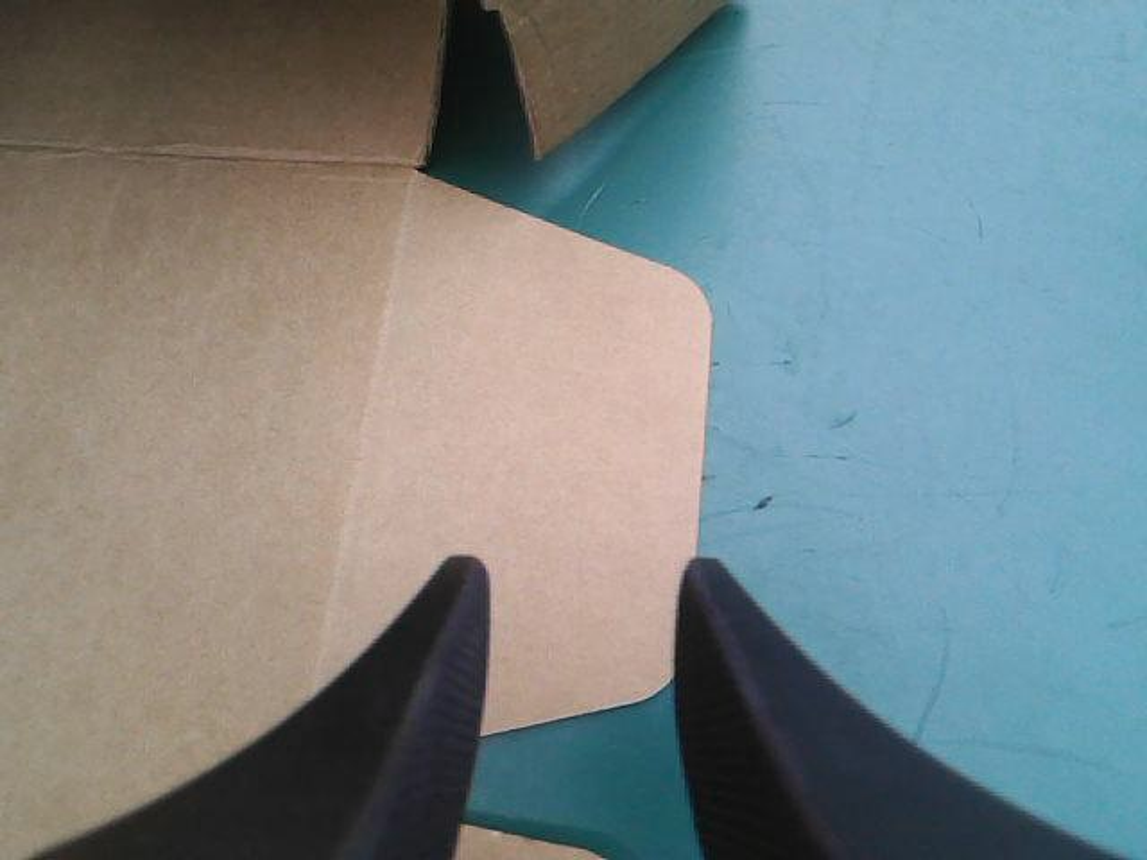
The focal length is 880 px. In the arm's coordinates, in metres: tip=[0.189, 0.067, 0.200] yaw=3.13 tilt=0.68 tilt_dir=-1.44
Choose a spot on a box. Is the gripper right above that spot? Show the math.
Box: at (178, 357)
Where the gripper would land: (620, 649)
Offset right in the image ≈ -0.135 m
Offset up in the image ≈ 0.083 m
Image right, in the arm's axes = (cos(yaw), sin(yaw)) = (cos(3.13), sin(3.13)) = (-1.000, 0.012)
Image up, in the arm's axes = (-sin(yaw), cos(yaw)) = (-0.012, -1.000)
Move = offset right · image right + offset up · image up = -0.135 · (-1.000, 0.012) + 0.083 · (-0.012, -1.000) = (0.134, -0.085) m
Target = tip + move = (0.189, 0.067) + (0.134, -0.085) = (0.323, -0.018) m
Length of the move = √(0.134² + (-0.085)²) = 0.159 m
Lined up (within 0.02 m)? 0.159 ≥ 0.02, so no
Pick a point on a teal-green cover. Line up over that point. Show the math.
Teal-green cover: at (895, 269)
Where the gripper would land: (620, 649)
Offset right in the image ≈ 0.081 m
Offset up in the image ≈ 0.109 m
Image right, in the arm's axes = (cos(yaw), sin(yaw)) = (cos(3.13), sin(3.13)) = (-1.000, 0.012)
Image up, in the arm's axes = (-sin(yaw), cos(yaw)) = (-0.012, -1.000)
Move = offset right · image right + offset up · image up = 0.081 · (-1.000, 0.012) + 0.109 · (-0.012, -1.000) = (-0.082, -0.108) m
Target = tip + move = (0.189, 0.067) + (-0.082, -0.108) = (0.107, -0.041) m
Length of the move = √((-0.082)² + (-0.108)²) = 0.136 m
Lined up to begin with (within 0.02 m)? 0.136 ≥ 0.02, so no
